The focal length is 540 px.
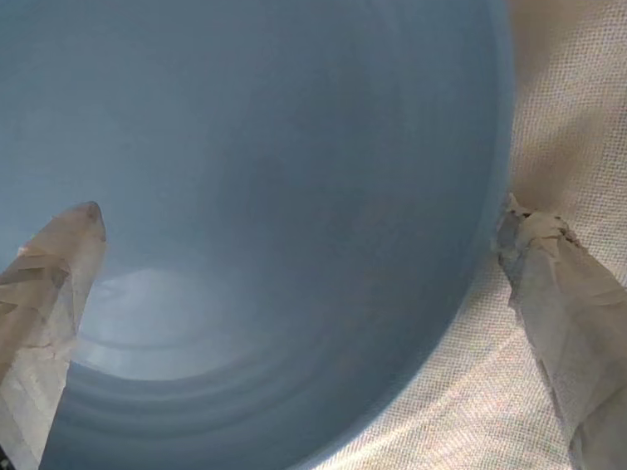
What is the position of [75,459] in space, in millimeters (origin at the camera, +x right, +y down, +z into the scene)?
(-65, 62, 139)

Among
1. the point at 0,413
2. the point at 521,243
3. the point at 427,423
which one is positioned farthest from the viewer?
the point at 427,423

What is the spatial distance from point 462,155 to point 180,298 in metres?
0.081

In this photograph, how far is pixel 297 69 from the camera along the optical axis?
139mm

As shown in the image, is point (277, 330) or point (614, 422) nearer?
point (614, 422)

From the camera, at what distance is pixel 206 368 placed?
0.143 meters

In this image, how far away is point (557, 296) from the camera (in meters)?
0.091

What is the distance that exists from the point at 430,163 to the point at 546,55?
0.033m

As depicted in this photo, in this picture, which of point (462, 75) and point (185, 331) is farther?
point (185, 331)

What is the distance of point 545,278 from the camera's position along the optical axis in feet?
0.316

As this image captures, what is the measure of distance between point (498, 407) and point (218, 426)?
2.75 inches

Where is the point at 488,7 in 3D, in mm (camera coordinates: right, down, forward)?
(34, -45, 110)

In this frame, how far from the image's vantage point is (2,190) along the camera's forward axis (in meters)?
0.160

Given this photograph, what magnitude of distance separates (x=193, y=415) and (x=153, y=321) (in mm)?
28

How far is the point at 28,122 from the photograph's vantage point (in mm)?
158

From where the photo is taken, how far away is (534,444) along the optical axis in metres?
0.125

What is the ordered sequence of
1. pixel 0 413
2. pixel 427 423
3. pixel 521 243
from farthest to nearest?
pixel 427 423 > pixel 521 243 > pixel 0 413

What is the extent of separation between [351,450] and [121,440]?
0.063 meters

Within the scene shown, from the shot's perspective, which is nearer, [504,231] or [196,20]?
[504,231]

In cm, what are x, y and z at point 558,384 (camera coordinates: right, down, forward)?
(4.0, 2.5, 9.2)

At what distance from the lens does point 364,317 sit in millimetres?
129

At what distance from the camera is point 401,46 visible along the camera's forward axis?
5.01 inches

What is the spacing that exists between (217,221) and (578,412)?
94 mm
